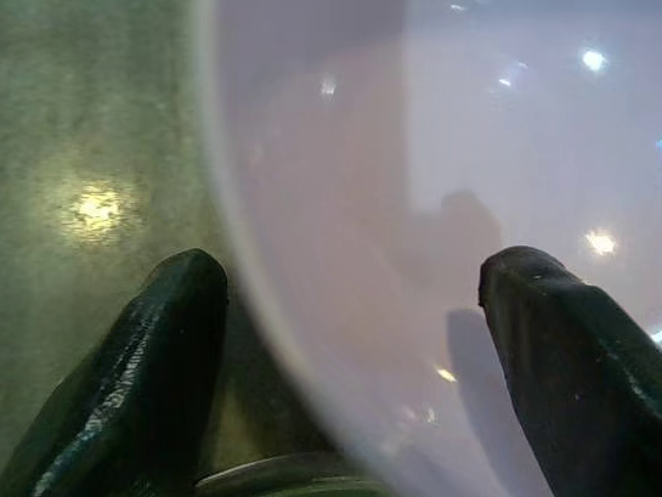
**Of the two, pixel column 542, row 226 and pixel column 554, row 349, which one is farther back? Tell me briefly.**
Pixel column 542, row 226 is deeper.

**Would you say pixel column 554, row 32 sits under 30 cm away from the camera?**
yes

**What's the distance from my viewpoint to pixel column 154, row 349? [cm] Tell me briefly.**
6.8 cm or so.

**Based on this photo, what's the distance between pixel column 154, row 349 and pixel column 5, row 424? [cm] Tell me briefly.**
4.5 cm

